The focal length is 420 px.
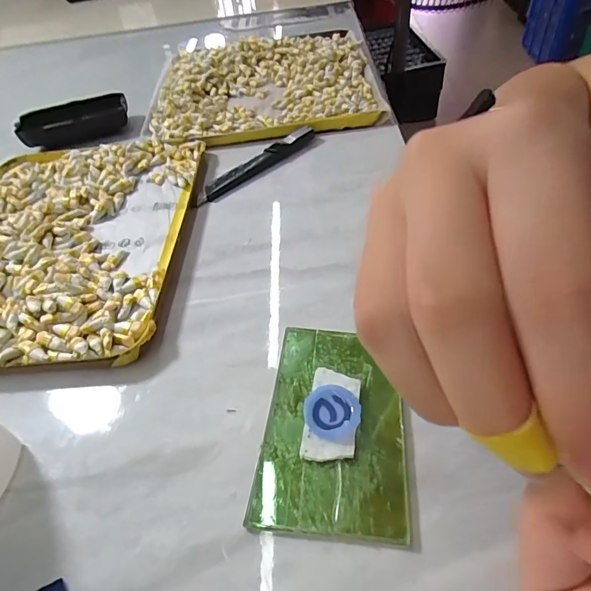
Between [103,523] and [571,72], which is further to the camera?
[571,72]

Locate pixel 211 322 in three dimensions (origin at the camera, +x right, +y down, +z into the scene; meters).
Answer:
(-0.053, 0.017, 0.262)

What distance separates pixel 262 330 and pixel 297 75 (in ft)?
1.107

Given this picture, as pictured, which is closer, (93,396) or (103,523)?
(103,523)

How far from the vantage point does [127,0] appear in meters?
0.803

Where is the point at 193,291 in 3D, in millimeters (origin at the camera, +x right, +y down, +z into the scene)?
(-69, -3, 280)

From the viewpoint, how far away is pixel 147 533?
185 millimetres

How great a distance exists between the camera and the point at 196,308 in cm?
27.0

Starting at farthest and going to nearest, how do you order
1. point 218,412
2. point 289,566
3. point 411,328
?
point 218,412
point 289,566
point 411,328

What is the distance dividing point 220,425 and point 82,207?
8.96 inches

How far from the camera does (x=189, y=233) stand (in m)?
0.319

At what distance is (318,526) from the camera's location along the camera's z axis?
17.7 cm

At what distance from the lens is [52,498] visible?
20.0cm

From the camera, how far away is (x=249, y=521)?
0.181m

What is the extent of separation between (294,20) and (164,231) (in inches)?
18.41

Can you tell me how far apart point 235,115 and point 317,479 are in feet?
1.202

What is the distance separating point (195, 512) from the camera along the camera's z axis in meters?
0.189

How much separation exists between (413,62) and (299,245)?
1.664 meters

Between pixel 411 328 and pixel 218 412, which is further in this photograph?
pixel 218 412

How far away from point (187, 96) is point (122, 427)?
358 millimetres

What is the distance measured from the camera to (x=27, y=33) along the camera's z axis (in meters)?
1.358

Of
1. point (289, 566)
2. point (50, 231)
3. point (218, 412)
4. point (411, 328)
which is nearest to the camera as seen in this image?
point (411, 328)

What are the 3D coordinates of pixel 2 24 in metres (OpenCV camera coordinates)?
(-0.939, -0.870, 1.336)
